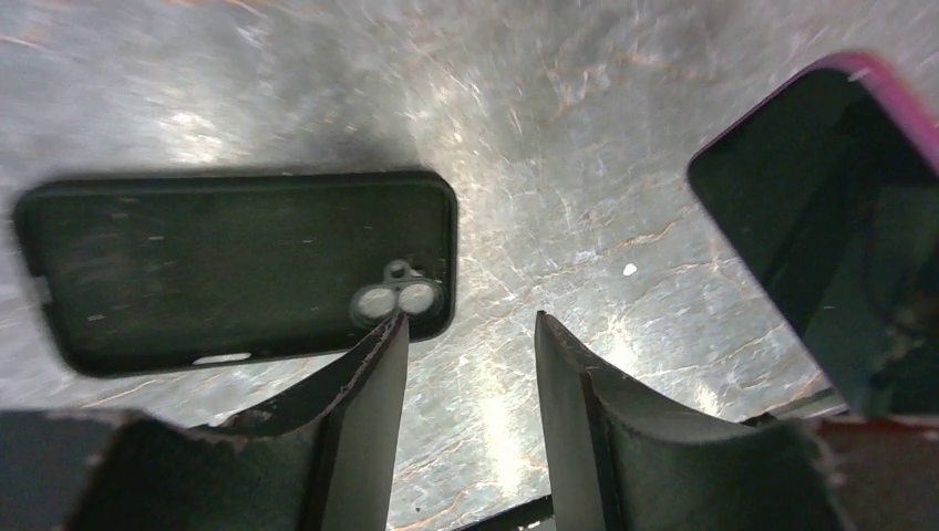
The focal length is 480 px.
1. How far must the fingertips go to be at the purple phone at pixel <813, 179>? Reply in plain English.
Distance from the fingertips to the purple phone at pixel <813, 179>: 10.8 centimeters.
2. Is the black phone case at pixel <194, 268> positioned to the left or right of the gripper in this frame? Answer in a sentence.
The side of the gripper that the black phone case at pixel <194, 268> is on is the left.
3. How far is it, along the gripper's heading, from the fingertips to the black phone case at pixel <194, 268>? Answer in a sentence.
Along the gripper's pointing direction, the black phone case at pixel <194, 268> lies ahead of the fingertips by 3.5 centimeters.
